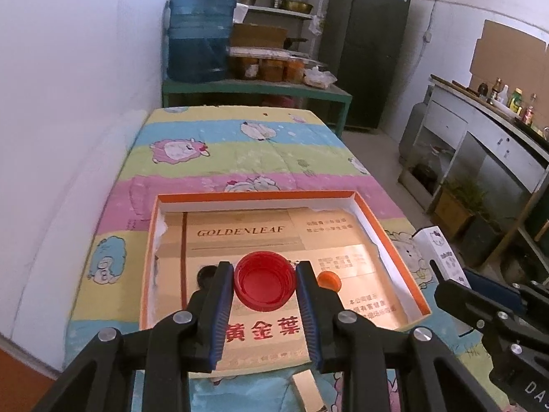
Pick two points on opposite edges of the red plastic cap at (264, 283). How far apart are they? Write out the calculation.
Actual size ≈ 3.0 cm
Edge pixels: (264, 251), (264, 312)
Apparent size = 312 - 251 = 61 px
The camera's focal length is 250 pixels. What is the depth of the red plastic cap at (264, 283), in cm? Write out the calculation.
Distance = focal length · actual size / apparent size = 250 · 3.0 / 61 = 12.3 cm
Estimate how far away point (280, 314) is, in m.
0.245
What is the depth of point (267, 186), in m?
0.409
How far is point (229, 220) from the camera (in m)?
0.342
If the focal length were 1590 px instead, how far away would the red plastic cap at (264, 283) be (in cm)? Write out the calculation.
Distance = focal length · actual size / apparent size = 1590 · 3.0 / 61 = 78.2 cm
